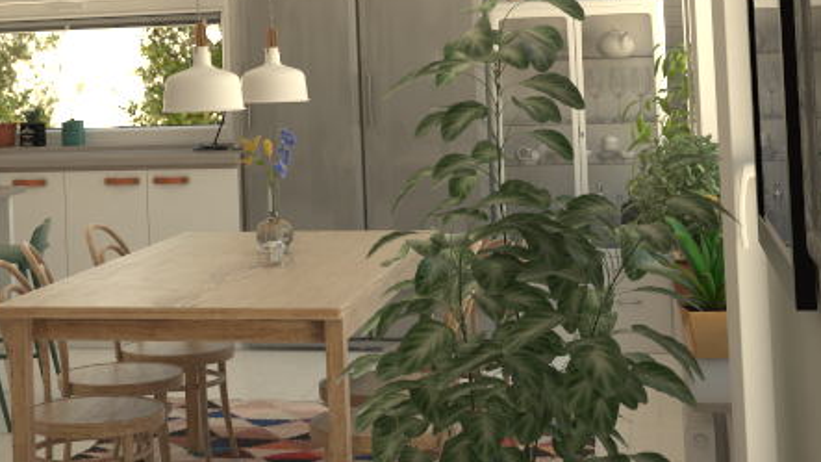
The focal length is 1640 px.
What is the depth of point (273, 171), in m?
5.041
